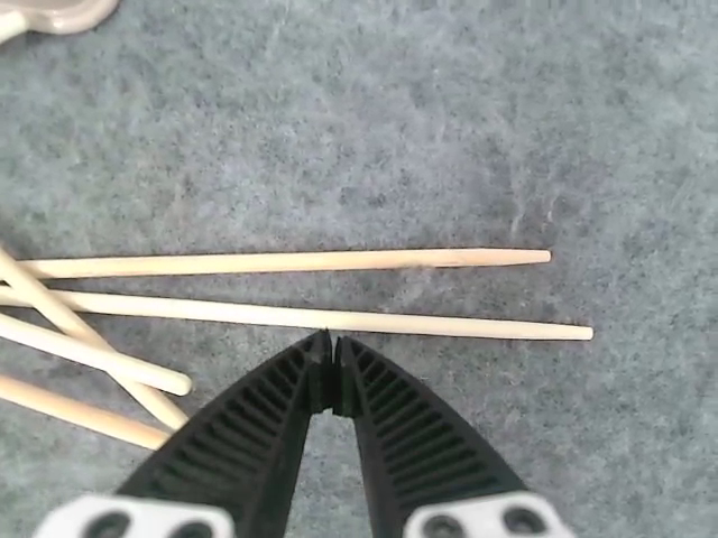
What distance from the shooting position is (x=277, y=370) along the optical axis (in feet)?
0.375

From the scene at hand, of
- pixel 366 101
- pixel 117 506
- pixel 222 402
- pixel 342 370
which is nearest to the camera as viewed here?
pixel 117 506

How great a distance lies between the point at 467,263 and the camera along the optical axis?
6.28 inches

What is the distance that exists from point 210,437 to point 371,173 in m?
0.097

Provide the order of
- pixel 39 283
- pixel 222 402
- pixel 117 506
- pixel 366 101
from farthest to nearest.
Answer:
pixel 366 101
pixel 39 283
pixel 222 402
pixel 117 506

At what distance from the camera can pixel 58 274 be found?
147 millimetres

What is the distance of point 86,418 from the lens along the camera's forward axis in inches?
5.05

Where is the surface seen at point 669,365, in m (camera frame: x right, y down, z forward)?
(0.097, 0.031, 0.166)

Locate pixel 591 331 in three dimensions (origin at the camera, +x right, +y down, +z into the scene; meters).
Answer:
(0.071, 0.019, 0.162)

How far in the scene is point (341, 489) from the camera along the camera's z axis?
152mm

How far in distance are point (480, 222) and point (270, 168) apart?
2.70 inches

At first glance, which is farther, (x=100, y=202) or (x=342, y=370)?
(x=100, y=202)

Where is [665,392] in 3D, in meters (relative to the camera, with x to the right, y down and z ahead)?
(0.096, 0.040, 0.165)

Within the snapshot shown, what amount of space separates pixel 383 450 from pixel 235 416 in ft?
0.096

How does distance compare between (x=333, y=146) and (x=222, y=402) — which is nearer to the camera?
(x=222, y=402)

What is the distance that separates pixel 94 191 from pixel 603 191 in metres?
0.159

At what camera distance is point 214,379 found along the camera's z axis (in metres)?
0.152

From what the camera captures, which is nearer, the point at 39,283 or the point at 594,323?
the point at 39,283

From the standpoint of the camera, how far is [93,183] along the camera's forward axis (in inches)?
6.00

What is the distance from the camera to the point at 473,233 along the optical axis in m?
0.162

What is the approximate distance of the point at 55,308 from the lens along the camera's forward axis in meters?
0.139

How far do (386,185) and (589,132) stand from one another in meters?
0.070
